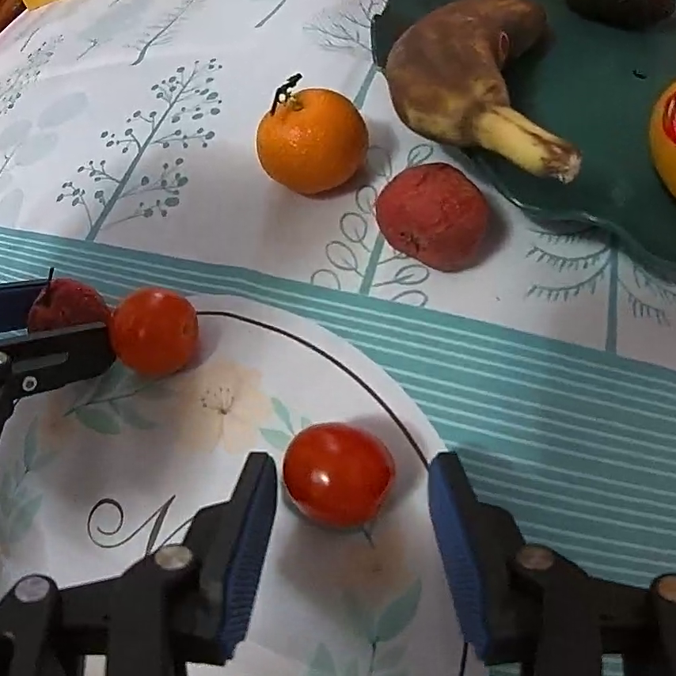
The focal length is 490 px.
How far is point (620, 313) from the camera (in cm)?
13.8
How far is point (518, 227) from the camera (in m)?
0.157
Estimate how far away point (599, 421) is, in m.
0.127
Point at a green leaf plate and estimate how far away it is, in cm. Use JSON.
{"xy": [611, 56], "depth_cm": 18.1}
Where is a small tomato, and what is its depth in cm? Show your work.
Pixel: (339, 472)
Edges: (283, 458), (388, 493)
Size in pixels = √((388 − 283)² + (493 − 458)²) = 111 px
Real size ≈ 2.7 cm
Depth = focal length × real size ÷ size in pixels = 490 × 2.7 ÷ 111 = 11.9 cm
